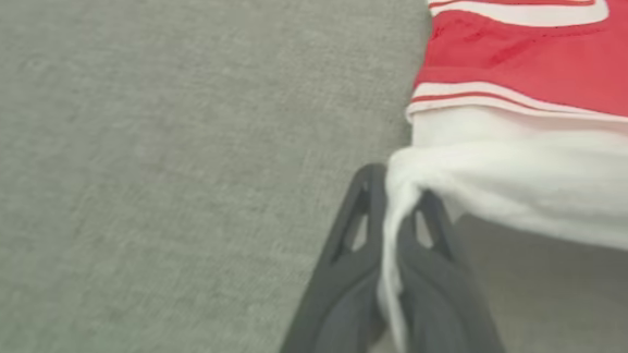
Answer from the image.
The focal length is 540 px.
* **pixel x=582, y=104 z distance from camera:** 211mm
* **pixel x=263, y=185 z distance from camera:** 191mm
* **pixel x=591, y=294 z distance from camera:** 175mm
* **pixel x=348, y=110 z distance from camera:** 216mm
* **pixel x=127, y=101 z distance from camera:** 211mm
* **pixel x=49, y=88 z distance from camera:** 213mm
